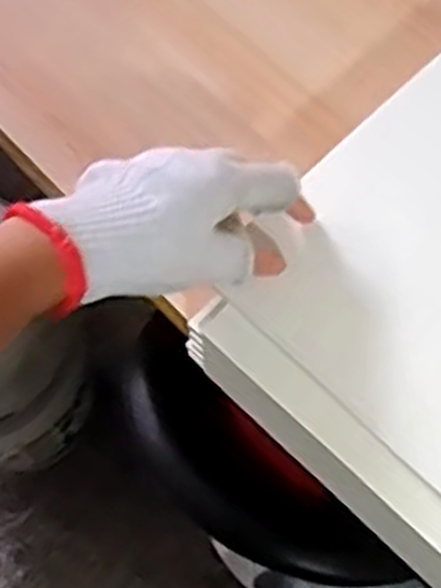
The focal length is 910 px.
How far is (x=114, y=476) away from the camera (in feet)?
4.47

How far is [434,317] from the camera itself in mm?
510

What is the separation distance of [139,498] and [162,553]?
8.5 centimetres

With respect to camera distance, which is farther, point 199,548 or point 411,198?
point 199,548

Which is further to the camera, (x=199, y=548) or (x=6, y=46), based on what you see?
(x=199, y=548)

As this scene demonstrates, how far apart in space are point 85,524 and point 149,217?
3.354 feet

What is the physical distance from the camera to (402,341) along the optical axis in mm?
509

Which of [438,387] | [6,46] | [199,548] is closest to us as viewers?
[438,387]

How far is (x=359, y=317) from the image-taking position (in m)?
0.51

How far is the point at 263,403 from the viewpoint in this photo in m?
0.52

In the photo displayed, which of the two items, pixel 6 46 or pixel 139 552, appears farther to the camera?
pixel 139 552

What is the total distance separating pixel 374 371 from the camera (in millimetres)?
510

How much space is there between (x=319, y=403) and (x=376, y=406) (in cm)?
3.2

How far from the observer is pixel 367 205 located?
0.53 m

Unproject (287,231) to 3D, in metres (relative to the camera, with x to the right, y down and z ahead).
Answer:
(0.038, -0.036, 0.510)

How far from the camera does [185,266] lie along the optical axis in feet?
1.44

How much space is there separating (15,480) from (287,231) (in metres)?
0.98

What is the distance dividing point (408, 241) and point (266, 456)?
33.7 cm

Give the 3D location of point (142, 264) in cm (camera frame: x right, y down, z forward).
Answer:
(-3.6, -1.4, 42.4)

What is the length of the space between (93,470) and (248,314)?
2.990 ft

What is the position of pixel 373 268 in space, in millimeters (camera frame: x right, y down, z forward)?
(88, -15, 518)

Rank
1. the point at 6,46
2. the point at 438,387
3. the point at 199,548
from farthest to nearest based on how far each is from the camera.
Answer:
the point at 199,548, the point at 6,46, the point at 438,387

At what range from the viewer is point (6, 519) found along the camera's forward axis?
136.8 cm
